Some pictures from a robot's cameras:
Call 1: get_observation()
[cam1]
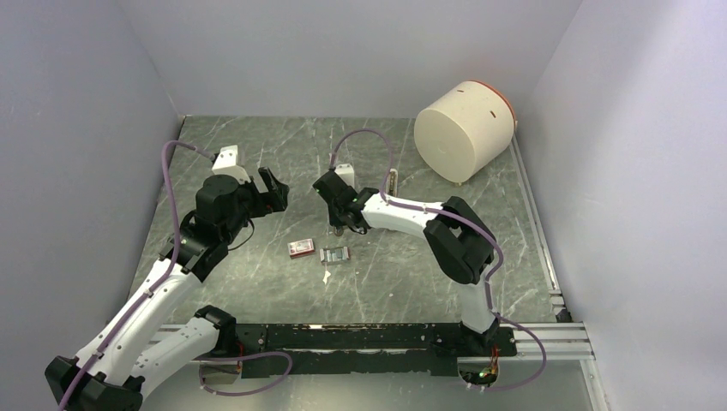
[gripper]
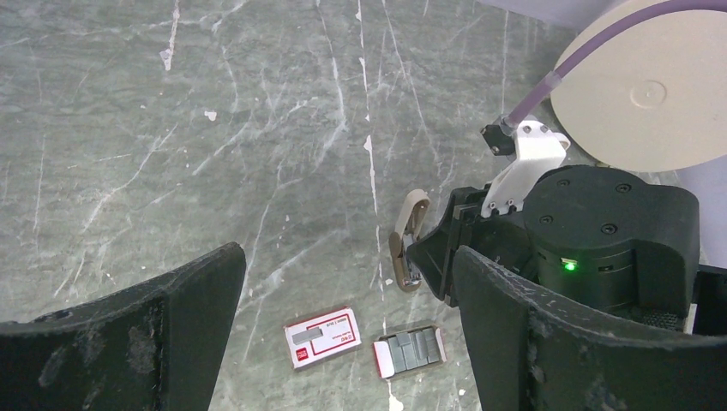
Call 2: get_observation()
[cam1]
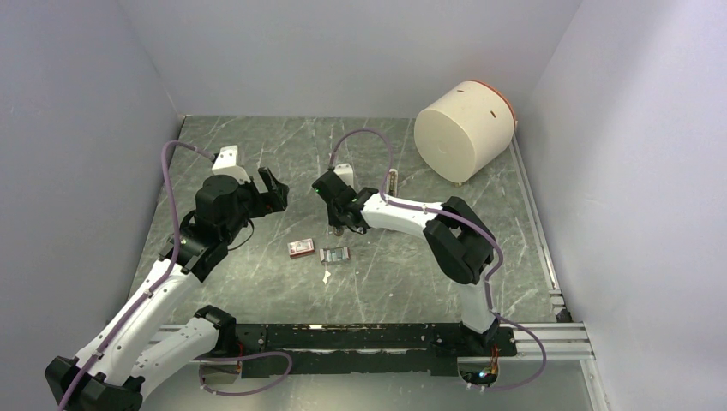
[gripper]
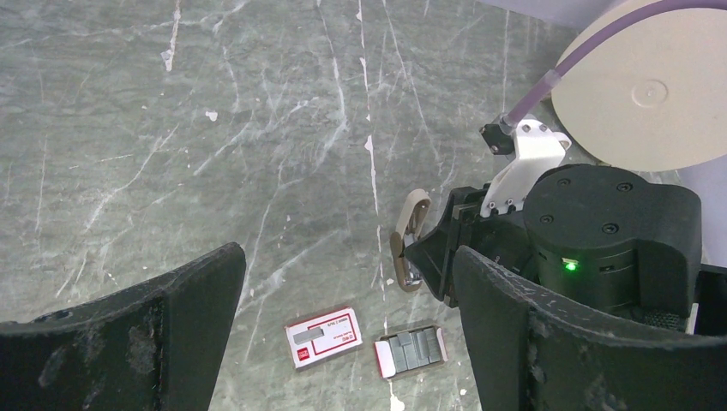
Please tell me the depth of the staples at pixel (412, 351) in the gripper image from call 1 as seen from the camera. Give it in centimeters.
The range from the camera to the staples at pixel (412, 351) in the gripper image from call 1 is 38.3 centimetres.
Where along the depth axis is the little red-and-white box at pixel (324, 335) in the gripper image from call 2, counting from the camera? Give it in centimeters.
The little red-and-white box at pixel (324, 335) in the gripper image from call 2 sits 34.9 centimetres from the camera.
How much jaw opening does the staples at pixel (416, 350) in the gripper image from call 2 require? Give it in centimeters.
The span of the staples at pixel (416, 350) in the gripper image from call 2 from edge to edge is 4.0 centimetres.
